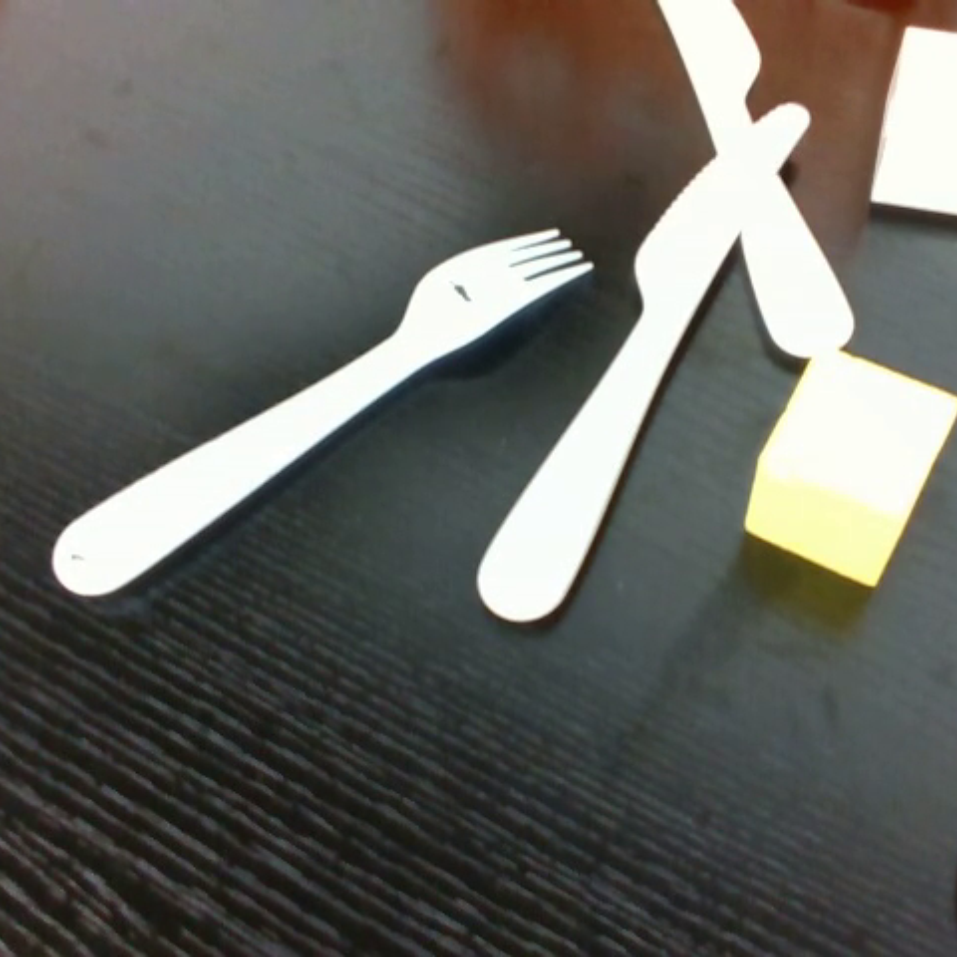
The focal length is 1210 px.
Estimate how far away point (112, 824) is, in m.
0.263
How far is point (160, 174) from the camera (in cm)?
34.3
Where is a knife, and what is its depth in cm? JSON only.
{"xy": [533, 559], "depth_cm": 29.0}
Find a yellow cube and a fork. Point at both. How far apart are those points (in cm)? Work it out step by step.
Yellow cube: pixel (862, 433), depth: about 26.7 cm
Fork: pixel (467, 298), depth: about 31.5 cm
Offset in the image plane: about 9.9 cm
Depth offset = 31.5 - 26.7 = 4.8 cm
Total distance = sqrt(offset in the image plane^2 + depth offset^2) = sqrt(9.9^2 + 4.8^2) = 11.0 cm
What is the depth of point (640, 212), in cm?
34.1
